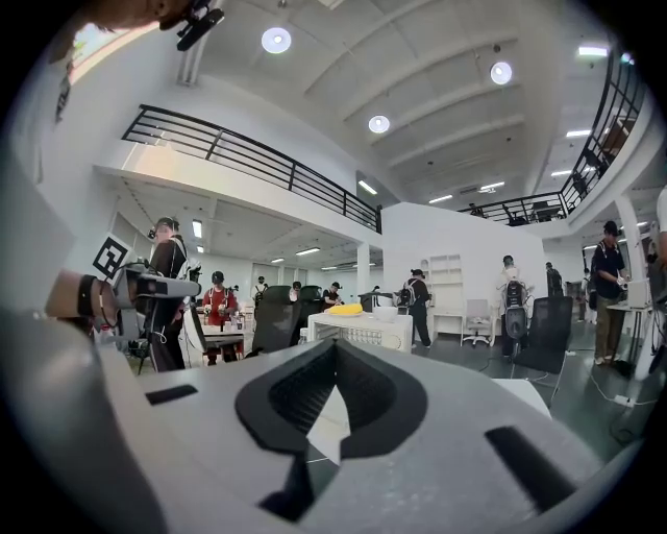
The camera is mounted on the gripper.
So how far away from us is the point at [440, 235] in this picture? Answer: 3.32 meters
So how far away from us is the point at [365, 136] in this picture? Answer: 4.04 meters
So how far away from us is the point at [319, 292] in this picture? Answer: 1.73 meters
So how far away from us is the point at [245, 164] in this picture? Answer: 2.26 meters
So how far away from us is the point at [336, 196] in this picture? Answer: 3.79 meters
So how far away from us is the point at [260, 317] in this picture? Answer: 1.40 meters
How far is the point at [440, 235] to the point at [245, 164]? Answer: 4.37 meters
